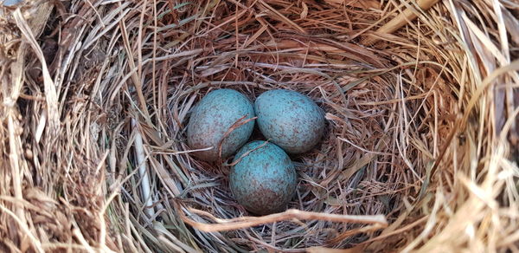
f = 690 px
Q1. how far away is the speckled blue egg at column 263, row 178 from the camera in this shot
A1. Approx. 24 centimetres.

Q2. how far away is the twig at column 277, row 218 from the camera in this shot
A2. Approx. 19 centimetres.

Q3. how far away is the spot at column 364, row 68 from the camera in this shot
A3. Approx. 26 centimetres.

